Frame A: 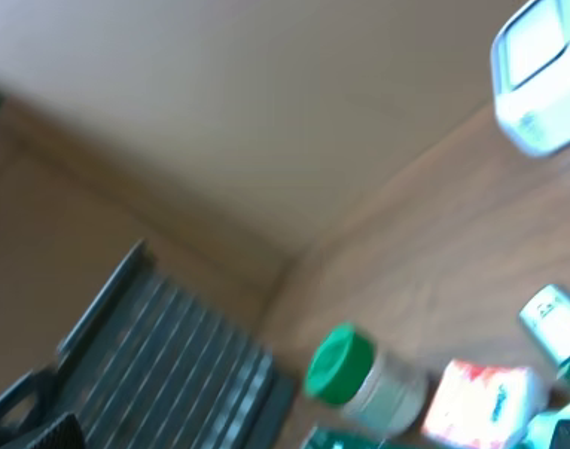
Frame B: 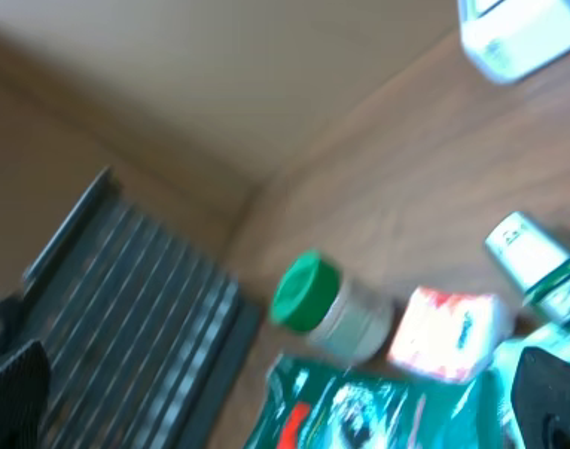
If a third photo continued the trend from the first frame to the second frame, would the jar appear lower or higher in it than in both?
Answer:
higher
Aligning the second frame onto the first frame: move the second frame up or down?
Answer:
down
